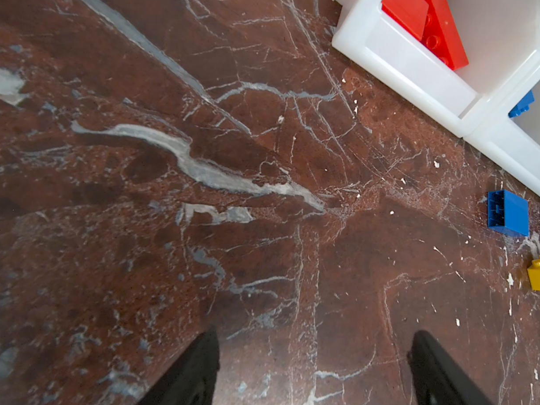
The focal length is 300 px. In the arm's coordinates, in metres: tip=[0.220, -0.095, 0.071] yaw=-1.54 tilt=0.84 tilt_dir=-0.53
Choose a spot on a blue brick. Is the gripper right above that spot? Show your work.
Blue brick: pixel (508, 214)
Spot straight below the gripper: (244, 313)
Gap right in the picture ≈ 0.224 m
Gap up in the picture ≈ 0.056 m
Picture right, in the arm's axes = (cos(yaw), sin(yaw)) = (cos(-1.54), sin(-1.54)) = (0.031, -1.000)
Picture up, in the arm's axes = (-sin(yaw), cos(yaw)) = (1.000, 0.031)
Move = gap right × picture right + gap up × picture up = 0.224 × (0.031, -1.000) + 0.056 × (1.000, 0.031) = (0.063, -0.222) m
Goal = tip + move = (0.220, -0.095) + (0.063, -0.222) = (0.283, -0.317) m
Length of the move = √(0.063² + (-0.222)²) = 0.231 m
Lined up (within 0.02 m)? 0.231 ≥ 0.02, so no
